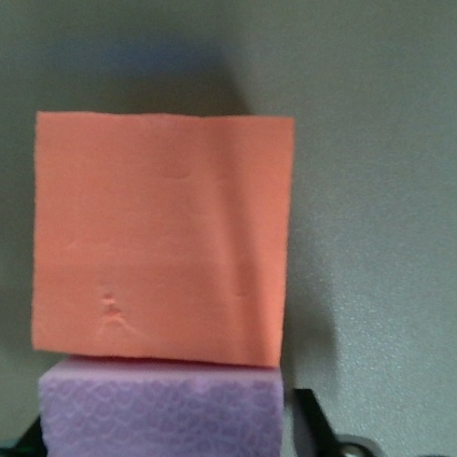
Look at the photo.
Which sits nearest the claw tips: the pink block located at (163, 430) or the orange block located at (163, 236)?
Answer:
pink block
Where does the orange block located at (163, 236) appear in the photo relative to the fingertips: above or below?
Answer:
above
